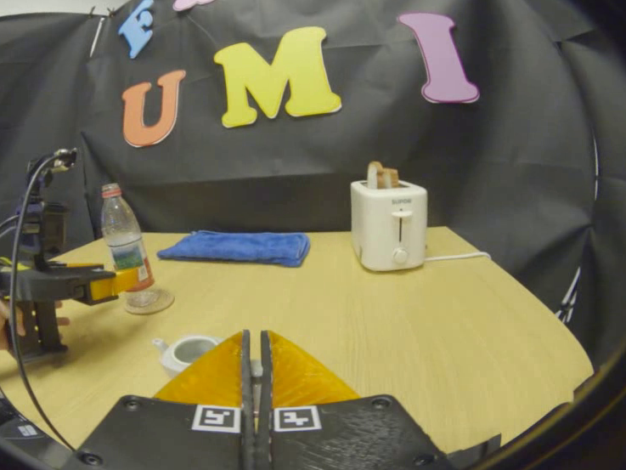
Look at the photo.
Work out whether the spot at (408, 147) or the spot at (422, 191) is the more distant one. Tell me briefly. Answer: The spot at (408, 147) is deeper.
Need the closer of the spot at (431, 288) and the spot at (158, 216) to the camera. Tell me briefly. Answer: It's the spot at (431, 288).
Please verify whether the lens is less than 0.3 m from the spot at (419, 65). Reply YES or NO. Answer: NO
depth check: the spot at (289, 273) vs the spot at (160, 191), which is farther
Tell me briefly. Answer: the spot at (160, 191)
